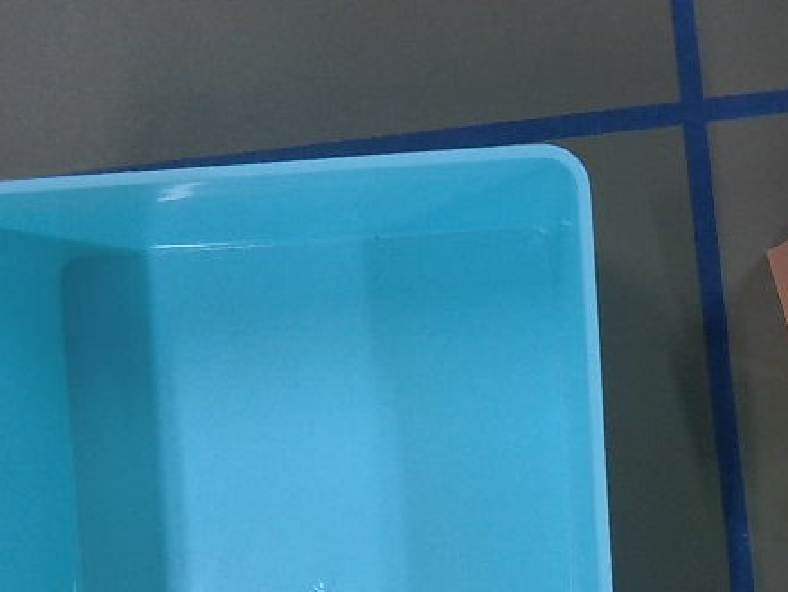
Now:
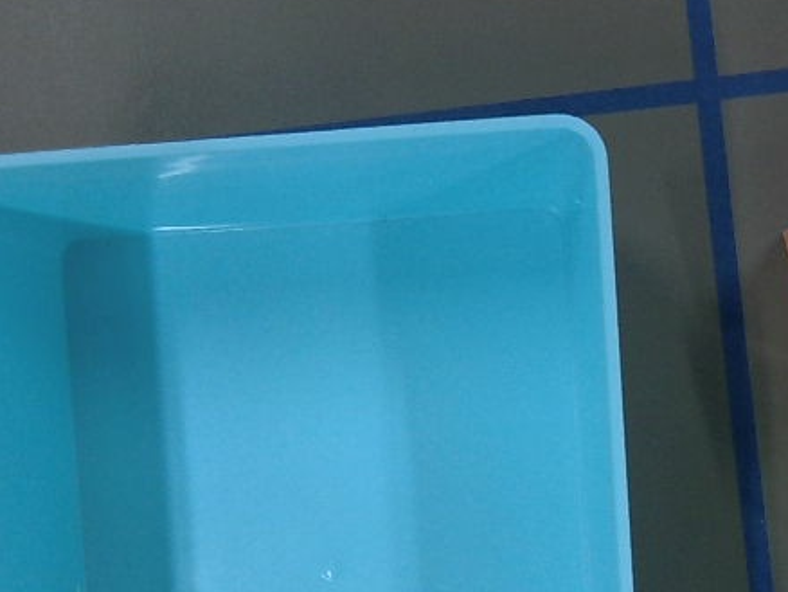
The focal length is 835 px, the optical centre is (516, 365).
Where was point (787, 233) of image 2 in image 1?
[770, 253]
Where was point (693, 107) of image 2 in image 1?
[679, 128]
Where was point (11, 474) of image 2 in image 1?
[10, 487]
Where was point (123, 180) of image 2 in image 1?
[120, 204]
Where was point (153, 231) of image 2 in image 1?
[150, 249]
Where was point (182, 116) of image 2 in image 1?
[179, 135]
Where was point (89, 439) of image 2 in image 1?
[86, 452]
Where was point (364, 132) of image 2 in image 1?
[354, 160]
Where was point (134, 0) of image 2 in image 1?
[131, 22]
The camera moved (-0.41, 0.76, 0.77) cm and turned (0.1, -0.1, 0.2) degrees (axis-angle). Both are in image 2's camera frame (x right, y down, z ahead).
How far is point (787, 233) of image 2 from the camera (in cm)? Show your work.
Same point in image 1: (770, 253)
Lens distortion: small
With the camera's turn undone = (770, 253) rotated by (-0.1, 0.1, -0.2) degrees = (771, 254)
Disparity in y = 254 − 233 = 21 px
Pixels from centre = 254 − 365 = -111 px
Depth = (focal length × move down − pixels from centre × move ahead) ÷ disparity = (835 × 0.76 − (-111) × 0.77) ÷ 21 = (634.6 − (-85.47)) ÷ 21 = 720.07 ÷ 21 = 34.3 cm
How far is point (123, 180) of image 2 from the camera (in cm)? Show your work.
Same point in image 1: (120, 204)
Lens distortion: small
With the camera's turn undone = (120, 204) rotated by (-0.1, 0.1, -0.2) degrees = (121, 207)
Disparity in y = 207 − 180 = 27 px
Pixels from centre = 207 − 365 = -158 px
Depth = (focal length × move down − pixels from centre × move ahead) ÷ disparity = (835 × 0.76 − (-158) × 0.77) ÷ 27 = (634.6 − (-121.66)) ÷ 27 = 756.26 ÷ 27 = 28.0 cm
